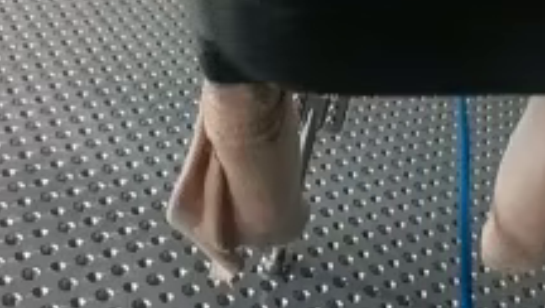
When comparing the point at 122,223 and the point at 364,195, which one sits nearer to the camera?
the point at 122,223

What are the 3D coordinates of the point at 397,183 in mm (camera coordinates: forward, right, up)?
(548, 90, -21)

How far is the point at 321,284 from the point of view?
453 mm

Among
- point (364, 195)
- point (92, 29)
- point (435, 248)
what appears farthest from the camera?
point (92, 29)

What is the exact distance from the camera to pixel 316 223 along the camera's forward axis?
496 millimetres

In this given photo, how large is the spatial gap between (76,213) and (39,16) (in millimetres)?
238

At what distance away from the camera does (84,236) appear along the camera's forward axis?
453mm

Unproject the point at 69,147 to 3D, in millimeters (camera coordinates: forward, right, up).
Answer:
(518, -131, 4)

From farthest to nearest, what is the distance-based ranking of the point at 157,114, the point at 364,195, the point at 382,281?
the point at 157,114 → the point at 364,195 → the point at 382,281

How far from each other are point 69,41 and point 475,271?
14.09 inches

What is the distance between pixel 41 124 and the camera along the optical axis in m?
0.529

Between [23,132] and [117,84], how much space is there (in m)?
0.089

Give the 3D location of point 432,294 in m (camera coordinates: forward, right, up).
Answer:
(0.462, 0.098, -0.086)

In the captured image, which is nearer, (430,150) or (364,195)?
(364,195)

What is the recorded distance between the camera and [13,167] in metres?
0.490

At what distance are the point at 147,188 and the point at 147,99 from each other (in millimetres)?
101

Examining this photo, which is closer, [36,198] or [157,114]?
[36,198]

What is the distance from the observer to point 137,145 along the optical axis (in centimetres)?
53.1

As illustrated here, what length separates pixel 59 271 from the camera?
1.407 feet

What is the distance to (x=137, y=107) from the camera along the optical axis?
0.567 metres

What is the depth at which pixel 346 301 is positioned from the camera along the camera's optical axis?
44.5 cm

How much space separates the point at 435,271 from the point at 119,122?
9.45 inches

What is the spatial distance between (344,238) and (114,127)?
0.581 ft
